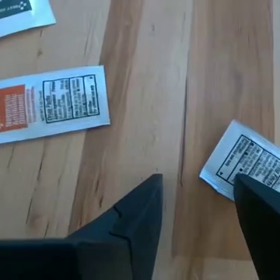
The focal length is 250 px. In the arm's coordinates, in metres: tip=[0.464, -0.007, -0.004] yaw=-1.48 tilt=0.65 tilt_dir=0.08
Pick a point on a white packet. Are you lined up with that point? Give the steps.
White packet: pixel (275, 175)
Where the gripper would land if lowered vertically: (198, 185)
Gap right in the picture ≈ 0.034 m
Gap up in the picture ≈ 0.004 m
Picture right, in the arm's axes = (cos(yaw), sin(yaw)) = (cos(-1.48), sin(-1.48)) = (0.091, -0.996)
Picture up, in the arm's axes = (-sin(yaw), cos(yaw)) = (0.996, 0.091)
Move = gap right · picture right + gap up · picture up = 0.034 · (0.091, -0.996) + 0.004 · (0.996, 0.091) = (0.007, -0.034) m
Target = tip + move = (0.464, -0.007) + (0.007, -0.034) = (0.471, -0.041) m
Distance to move = √(0.007² + (-0.034)²) = 0.035 m
Lined up (within 0.02 m)? 0.035 ≥ 0.02, so no
